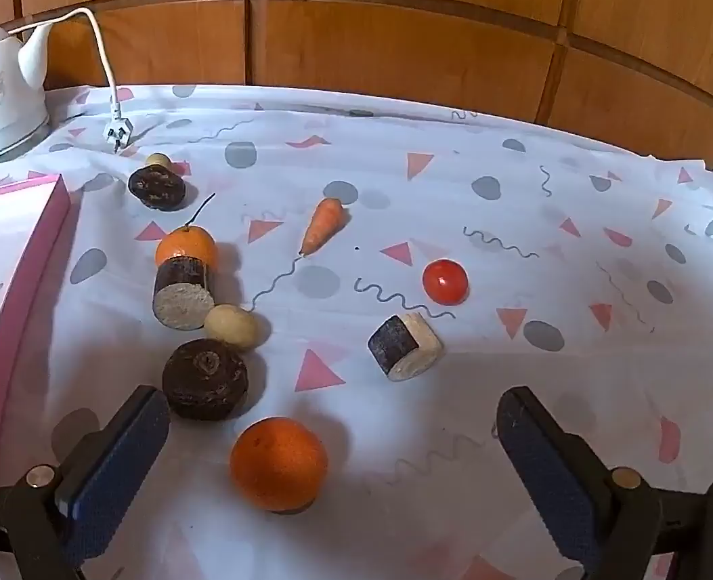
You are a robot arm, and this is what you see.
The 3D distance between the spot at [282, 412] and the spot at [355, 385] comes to 42mm.
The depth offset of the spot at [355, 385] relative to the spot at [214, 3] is -180mm.
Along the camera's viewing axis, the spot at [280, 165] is 364mm out.
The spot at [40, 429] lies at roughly 157mm from the camera.
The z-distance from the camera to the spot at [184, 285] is 209mm.
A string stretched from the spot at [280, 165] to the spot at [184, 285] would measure 192mm.
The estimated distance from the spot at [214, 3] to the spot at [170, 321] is 413mm.
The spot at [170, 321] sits 219mm from the camera.
